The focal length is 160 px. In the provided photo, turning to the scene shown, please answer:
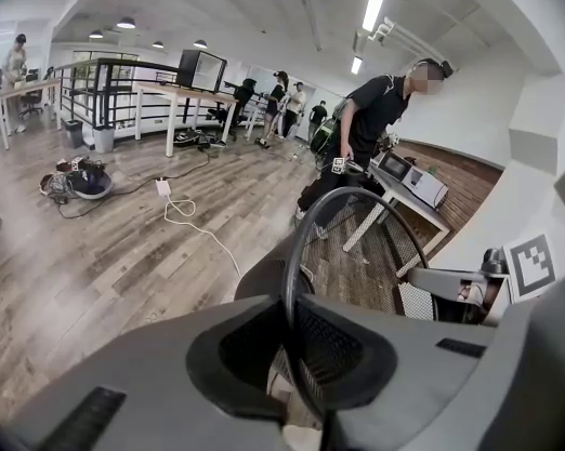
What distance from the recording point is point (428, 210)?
1.166m

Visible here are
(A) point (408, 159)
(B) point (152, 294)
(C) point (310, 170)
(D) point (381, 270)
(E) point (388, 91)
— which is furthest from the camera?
(C) point (310, 170)

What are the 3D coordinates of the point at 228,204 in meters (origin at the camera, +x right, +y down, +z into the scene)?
(-0.483, -0.182, 1.417)

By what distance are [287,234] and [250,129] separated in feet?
9.078

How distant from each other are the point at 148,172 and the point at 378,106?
2.072 m

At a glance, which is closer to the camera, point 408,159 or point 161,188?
point 161,188

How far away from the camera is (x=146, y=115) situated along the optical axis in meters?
1.677

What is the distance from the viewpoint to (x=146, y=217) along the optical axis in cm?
96.2

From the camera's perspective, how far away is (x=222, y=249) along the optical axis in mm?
1059

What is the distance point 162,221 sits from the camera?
1009mm

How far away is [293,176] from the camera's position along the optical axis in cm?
254.2

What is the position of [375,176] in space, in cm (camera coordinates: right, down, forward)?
(90.9, -47.0, 141.8)

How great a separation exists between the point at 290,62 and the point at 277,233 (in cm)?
607.9

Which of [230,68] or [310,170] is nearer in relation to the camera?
[310,170]

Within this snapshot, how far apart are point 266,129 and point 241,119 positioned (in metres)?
0.564

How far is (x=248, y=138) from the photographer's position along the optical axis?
3144 millimetres

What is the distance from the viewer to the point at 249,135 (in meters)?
3.129
